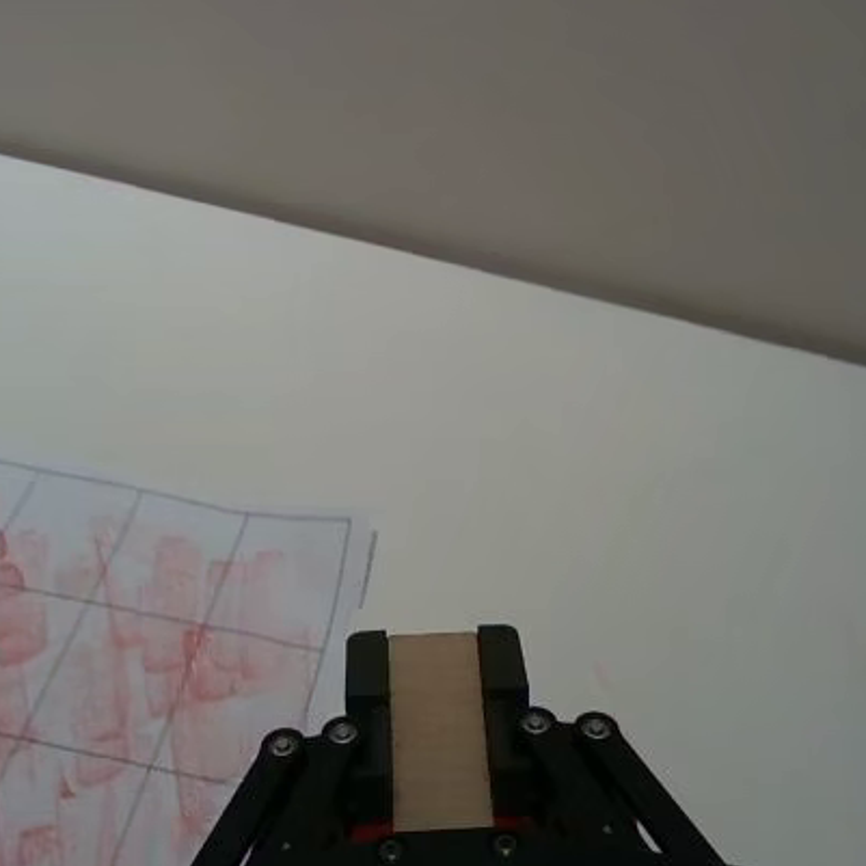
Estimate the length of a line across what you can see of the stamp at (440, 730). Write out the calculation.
Real span ≈ 1.6 cm
Endpoints: (392, 733), (485, 729)
Apparent span = √((485 - 392)² + (733 - 729)²) = 93 px
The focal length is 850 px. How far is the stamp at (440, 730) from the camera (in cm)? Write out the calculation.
Depth = focal length × real span / apparent span = 850 × 1.6 / 93 = 14.6 cm
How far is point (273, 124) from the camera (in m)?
0.317
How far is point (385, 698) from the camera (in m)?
0.152
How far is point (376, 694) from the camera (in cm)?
15.1
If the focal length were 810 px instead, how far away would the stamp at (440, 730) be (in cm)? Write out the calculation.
Depth = focal length × real span / apparent span = 810 × 1.6 / 93 = 13.9 cm
